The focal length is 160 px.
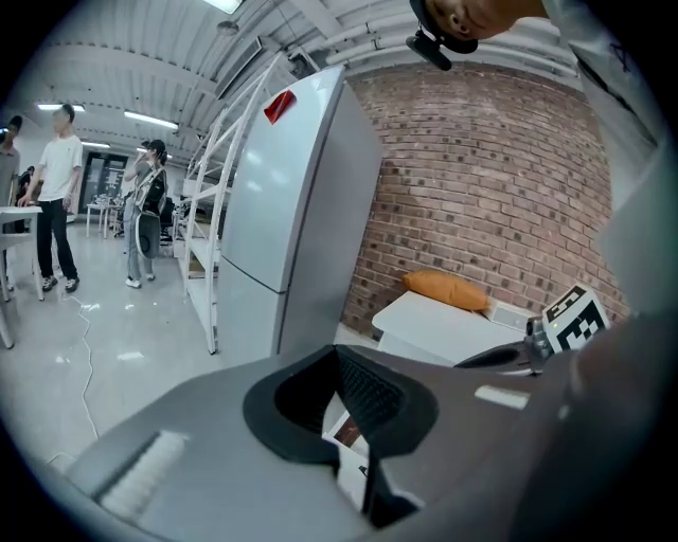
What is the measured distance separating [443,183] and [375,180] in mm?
374

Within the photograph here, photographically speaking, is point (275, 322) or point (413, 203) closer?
point (275, 322)

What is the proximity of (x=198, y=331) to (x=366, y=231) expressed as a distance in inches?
57.44

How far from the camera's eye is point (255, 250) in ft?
1.701

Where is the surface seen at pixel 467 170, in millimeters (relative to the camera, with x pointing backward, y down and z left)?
(-631, -528, -694)

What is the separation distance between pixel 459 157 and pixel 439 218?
39.0 cm

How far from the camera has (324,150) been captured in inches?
17.30

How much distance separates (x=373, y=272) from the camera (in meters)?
0.942

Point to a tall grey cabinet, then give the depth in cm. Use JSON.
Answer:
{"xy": [285, 200], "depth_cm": 43.7}

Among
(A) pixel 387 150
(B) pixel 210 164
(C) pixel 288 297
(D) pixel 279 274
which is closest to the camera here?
(D) pixel 279 274

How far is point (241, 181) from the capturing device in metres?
0.595

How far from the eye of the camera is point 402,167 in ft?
2.702

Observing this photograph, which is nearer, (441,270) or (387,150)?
(441,270)

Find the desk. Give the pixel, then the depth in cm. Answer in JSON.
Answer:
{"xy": [445, 324], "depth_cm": 39.6}

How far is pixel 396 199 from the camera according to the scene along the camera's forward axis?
854 millimetres

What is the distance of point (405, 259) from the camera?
0.840 meters

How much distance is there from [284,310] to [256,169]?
1.799ft

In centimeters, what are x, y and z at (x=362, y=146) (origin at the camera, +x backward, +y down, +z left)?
(-60.7, -55.1, -11.4)

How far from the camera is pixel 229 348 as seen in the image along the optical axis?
0.708m
